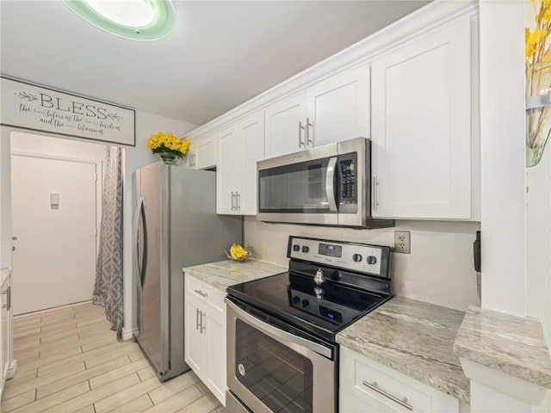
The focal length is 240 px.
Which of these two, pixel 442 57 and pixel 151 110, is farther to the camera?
pixel 151 110

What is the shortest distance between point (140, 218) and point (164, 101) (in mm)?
1191

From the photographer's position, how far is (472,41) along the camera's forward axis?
0.93 meters

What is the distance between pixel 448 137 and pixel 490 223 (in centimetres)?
38

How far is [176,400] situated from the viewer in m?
1.79

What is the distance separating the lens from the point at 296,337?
1100 millimetres

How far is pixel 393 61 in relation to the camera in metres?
1.14

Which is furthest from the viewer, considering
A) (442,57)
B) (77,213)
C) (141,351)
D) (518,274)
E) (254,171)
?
(77,213)

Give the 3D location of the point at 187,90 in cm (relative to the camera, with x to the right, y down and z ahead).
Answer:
(-80, -105, 222)

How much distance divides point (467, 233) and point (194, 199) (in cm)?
192

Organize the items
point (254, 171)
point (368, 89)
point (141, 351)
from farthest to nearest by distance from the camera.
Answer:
point (141, 351) > point (254, 171) > point (368, 89)

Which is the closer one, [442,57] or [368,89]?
[442,57]

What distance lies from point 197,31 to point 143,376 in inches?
104

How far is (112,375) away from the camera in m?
2.05

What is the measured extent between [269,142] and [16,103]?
214 cm

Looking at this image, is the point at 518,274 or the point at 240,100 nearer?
the point at 518,274

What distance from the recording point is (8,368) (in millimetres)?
1979

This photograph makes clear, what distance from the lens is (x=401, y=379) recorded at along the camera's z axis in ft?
2.71

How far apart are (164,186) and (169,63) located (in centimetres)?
92

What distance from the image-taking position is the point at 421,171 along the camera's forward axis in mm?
1069

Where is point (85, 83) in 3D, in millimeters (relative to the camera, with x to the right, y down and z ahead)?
(-1635, -1057, 2100)

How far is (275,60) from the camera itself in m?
1.78

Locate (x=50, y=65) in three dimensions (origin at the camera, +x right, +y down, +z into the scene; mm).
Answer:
(-1707, -1068, 1849)
